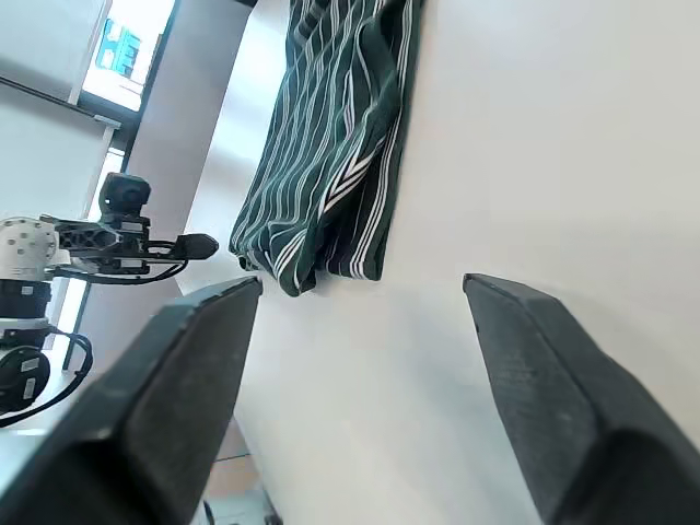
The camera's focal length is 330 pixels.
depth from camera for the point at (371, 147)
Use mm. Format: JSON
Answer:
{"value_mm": 181}
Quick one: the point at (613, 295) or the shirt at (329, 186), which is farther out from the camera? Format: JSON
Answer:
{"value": "shirt at (329, 186)"}
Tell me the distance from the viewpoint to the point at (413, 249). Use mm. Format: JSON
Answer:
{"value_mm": 149}
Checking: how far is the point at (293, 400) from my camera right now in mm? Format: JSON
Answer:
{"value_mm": 215}
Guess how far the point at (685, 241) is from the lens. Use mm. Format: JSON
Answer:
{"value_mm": 76}
